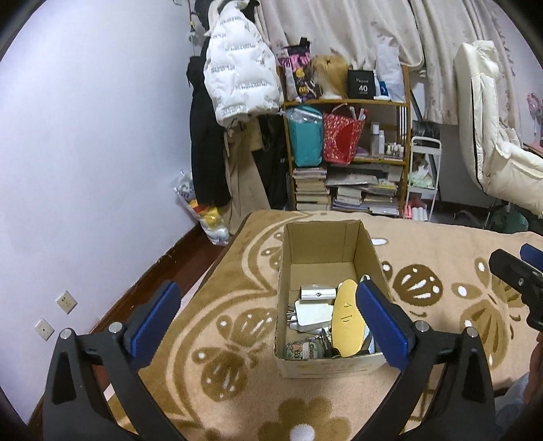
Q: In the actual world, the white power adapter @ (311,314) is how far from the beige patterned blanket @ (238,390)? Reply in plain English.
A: The distance is about 16.3 centimetres.
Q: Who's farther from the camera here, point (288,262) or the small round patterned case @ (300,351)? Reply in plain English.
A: That's point (288,262).
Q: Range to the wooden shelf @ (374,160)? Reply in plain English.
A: The camera is 98.2 centimetres from the wooden shelf @ (374,160).
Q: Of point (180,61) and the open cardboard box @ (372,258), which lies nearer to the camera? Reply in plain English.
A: the open cardboard box @ (372,258)
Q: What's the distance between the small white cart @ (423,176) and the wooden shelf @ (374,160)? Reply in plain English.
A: The distance is about 31.8 centimetres.
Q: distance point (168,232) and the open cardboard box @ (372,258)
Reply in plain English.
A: It comes to 112.4 centimetres.
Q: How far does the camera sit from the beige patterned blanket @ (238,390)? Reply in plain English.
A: I'd say 23.2 centimetres.
